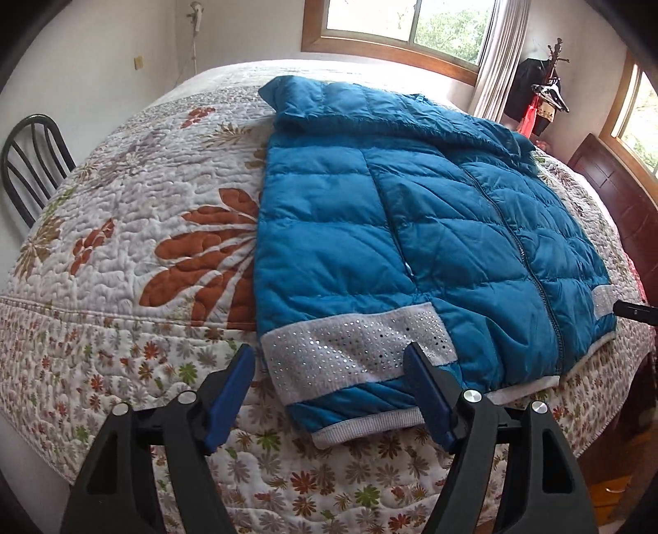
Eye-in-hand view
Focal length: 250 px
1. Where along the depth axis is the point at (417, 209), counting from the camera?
0.188 metres
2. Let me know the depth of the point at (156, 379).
0.125 metres
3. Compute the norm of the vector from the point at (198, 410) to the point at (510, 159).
0.477 metres
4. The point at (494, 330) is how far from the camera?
0.130 metres
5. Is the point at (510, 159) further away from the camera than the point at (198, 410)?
yes
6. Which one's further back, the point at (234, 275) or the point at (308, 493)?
the point at (234, 275)
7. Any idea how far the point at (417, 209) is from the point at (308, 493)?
0.209 metres
